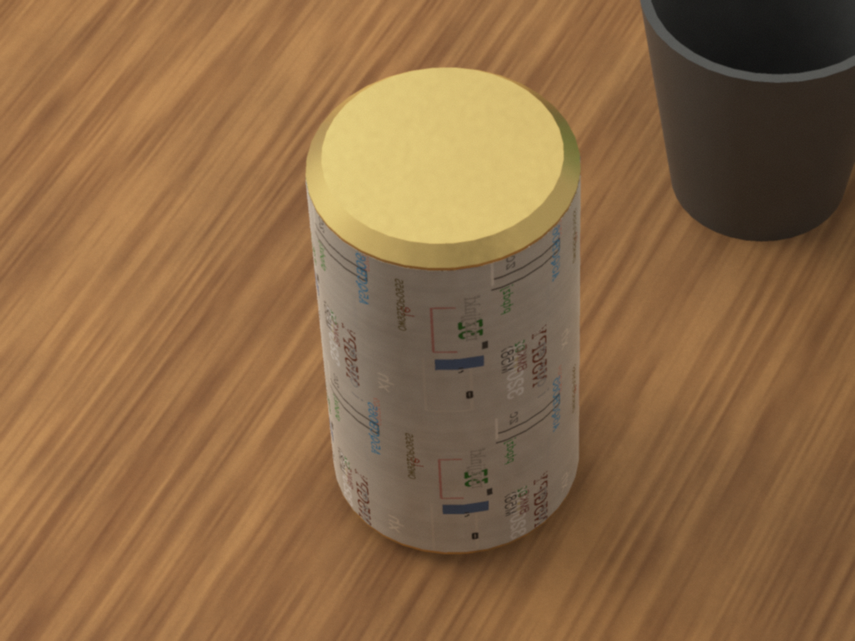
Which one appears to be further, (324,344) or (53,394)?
(53,394)

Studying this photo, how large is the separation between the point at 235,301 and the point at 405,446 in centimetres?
11.4

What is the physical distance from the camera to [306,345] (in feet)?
2.671

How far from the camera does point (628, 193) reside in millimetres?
847

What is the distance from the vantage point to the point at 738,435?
0.788m

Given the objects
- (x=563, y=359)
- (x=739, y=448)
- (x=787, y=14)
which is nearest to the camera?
(x=563, y=359)

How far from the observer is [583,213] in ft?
2.765

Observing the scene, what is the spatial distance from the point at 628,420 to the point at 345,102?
13.9 centimetres

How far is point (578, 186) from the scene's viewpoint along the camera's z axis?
0.692 meters

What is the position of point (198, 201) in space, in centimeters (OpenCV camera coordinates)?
(-6.7, -3.5, 85.1)

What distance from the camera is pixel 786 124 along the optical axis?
2.575 ft

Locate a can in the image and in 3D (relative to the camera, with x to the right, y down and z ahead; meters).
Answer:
[449,305], at (0.005, -0.003, 0.684)

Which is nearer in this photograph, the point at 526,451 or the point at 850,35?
the point at 526,451

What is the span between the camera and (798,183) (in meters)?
0.810

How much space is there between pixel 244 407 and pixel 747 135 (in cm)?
15.7

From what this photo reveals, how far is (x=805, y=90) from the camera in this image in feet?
2.534

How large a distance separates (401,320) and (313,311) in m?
0.134

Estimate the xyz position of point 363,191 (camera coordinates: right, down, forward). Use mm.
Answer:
(-15, -31, 685)
